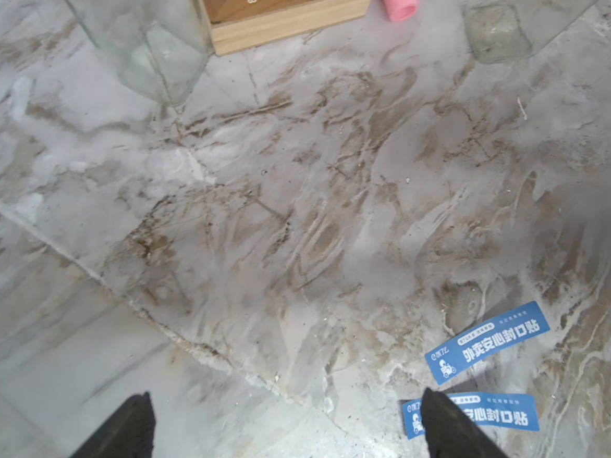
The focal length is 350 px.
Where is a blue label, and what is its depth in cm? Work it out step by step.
Position in the image: (518, 324)
Edges: (431, 369), (542, 312)
Apparent size = √((542 - 431)² + (369 - 312)²) = 125 px
Physical size ≈ 7.9 cm
Distance = focal length · physical size / apparent size = 350 · 7.9 / 125 = 22.1 cm
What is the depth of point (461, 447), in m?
0.072
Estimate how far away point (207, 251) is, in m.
0.230
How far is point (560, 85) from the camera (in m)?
0.279
